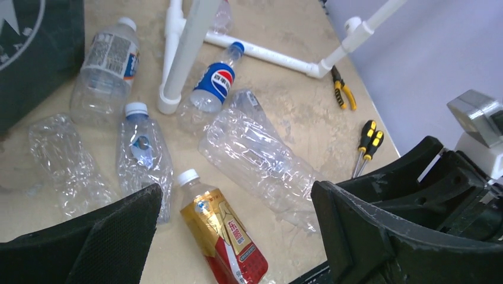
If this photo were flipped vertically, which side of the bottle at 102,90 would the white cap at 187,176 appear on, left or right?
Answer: Right.
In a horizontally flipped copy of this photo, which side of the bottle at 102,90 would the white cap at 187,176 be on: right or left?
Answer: Left.
